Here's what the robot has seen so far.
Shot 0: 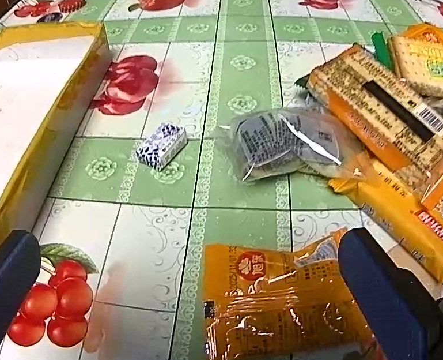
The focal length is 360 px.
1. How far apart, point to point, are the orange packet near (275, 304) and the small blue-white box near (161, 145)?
128 millimeters
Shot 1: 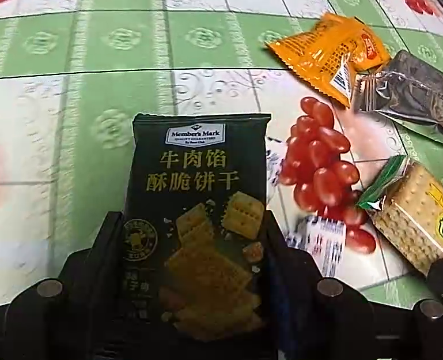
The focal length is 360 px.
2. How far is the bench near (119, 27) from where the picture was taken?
205 millimeters
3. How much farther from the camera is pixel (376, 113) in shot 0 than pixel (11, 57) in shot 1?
28 millimeters
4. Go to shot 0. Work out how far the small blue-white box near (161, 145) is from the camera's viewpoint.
236 millimeters
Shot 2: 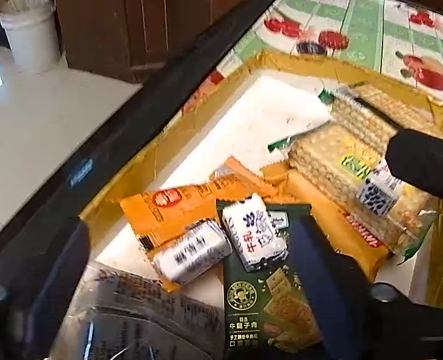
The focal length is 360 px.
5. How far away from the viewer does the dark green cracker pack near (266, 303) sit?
158 millimeters
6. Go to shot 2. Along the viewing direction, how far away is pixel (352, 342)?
66 millimeters
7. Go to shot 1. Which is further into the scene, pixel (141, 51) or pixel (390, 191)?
pixel (141, 51)
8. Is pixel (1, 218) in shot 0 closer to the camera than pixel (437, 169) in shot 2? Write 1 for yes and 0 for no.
0
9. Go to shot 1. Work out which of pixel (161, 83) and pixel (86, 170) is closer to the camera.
pixel (86, 170)
